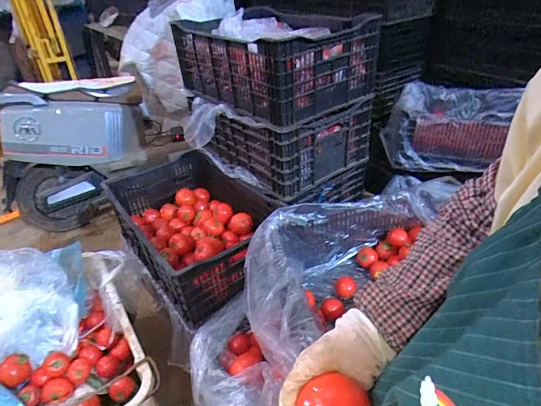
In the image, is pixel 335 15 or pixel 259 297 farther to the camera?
pixel 335 15

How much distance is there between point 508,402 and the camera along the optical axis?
7.69 inches

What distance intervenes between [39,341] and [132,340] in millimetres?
275

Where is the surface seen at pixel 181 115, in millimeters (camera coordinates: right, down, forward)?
(-513, -503, 2047)

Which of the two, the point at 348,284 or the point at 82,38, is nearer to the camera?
the point at 348,284

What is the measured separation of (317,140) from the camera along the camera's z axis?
3.483 ft

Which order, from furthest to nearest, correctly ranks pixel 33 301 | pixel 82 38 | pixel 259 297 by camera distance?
pixel 82 38 → pixel 33 301 → pixel 259 297

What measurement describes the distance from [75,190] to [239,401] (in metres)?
1.41

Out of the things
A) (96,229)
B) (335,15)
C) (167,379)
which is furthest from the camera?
(96,229)

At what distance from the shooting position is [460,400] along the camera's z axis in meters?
0.22

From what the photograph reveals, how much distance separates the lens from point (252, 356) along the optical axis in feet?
3.12

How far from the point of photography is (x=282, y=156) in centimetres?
101.2

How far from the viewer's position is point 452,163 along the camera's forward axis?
1.44 metres

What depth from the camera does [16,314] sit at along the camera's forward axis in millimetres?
1011

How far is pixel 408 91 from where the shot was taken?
1.57 m

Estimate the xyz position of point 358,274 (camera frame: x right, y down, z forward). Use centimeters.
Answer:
(28.0, 22.5, 113.0)

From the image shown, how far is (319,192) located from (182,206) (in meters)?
0.50

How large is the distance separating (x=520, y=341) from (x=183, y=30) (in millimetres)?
1019

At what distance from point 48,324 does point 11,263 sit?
249 mm

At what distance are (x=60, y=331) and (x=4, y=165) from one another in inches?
39.50

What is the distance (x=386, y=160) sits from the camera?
178.3 cm

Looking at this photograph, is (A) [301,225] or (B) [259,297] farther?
(A) [301,225]

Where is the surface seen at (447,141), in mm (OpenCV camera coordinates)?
(714, -247, 1436)
